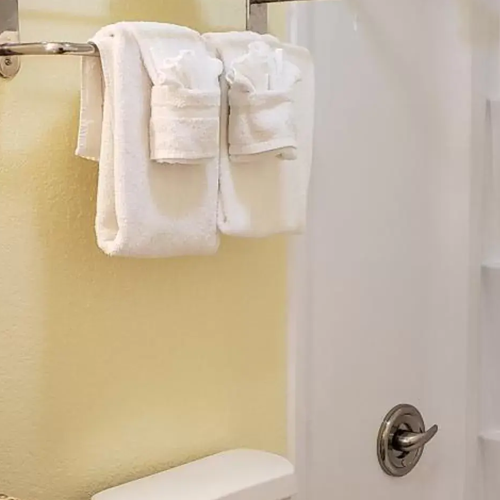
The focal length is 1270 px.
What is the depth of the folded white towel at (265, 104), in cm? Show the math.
Endpoints: (254, 35), (257, 157)
Real span ~ 19.3 cm
Span in pixels = sqrt((257 - 254)**2 + (157 - 35)**2) = 122 px
Depth = focal length * real span / span in pixels = 1270 * 19.3 / 122 = 200.9 cm
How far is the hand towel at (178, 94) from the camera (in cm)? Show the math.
Endpoints: (173, 25), (190, 164)
Real span ~ 20.8 cm
Span in pixels = sqrt((190 - 173)**2 + (164 - 25)**2) = 140 px
Depth = focal length * real span / span in pixels = 1270 * 20.8 / 140 = 188.7 cm
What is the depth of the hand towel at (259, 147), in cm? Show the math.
Endpoints: (248, 31), (264, 238)
Real span ~ 34.5 cm
Span in pixels = sqrt((264 - 248)**2 + (238 - 31)**2) = 208 px
Depth = focal length * real span / span in pixels = 1270 * 34.5 / 208 = 210.6 cm
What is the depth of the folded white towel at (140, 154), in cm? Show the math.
Endpoints: (149, 23), (147, 258)
Real span ~ 35.0 cm
Span in pixels = sqrt((149 - 147)**2 + (258 - 23)**2) = 235 px
Depth = focal length * real span / span in pixels = 1270 * 35.0 / 235 = 189.1 cm
